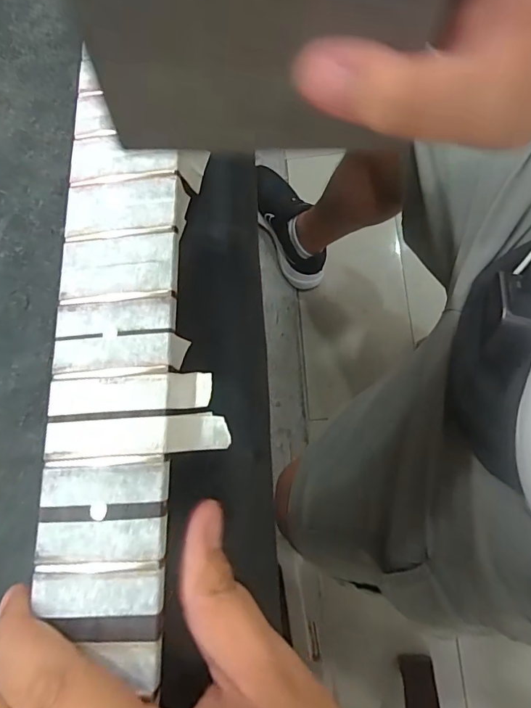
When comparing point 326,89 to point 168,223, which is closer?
point 326,89

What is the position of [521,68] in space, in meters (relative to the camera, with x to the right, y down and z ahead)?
(0.072, -0.080, 0.107)

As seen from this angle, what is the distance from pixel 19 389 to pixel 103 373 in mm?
64

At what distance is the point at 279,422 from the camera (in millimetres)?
911

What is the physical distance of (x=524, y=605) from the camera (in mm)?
365

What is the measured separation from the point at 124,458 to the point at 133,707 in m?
0.07

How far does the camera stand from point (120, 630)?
16.3 centimetres

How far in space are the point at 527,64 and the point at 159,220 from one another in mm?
139

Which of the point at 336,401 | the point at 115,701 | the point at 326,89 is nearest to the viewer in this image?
the point at 326,89

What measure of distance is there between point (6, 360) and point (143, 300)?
0.281 feet

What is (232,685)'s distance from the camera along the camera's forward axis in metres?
0.16

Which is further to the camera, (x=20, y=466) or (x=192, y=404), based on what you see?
(x=20, y=466)

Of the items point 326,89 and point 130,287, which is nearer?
point 326,89

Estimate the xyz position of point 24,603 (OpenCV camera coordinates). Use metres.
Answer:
(-0.078, 0.077, 0.169)

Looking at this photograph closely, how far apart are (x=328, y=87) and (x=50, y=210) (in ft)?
0.56

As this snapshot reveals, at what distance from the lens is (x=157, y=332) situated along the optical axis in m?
0.17

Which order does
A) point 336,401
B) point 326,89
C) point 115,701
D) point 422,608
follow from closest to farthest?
1. point 326,89
2. point 115,701
3. point 422,608
4. point 336,401

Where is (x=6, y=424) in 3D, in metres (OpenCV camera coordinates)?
(-0.113, 0.026, 0.213)

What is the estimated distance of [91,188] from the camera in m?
0.19

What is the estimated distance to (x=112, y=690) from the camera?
5.96 inches

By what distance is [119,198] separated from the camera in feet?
0.60

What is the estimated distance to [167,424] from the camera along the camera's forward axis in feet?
0.56

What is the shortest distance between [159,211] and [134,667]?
15.5cm
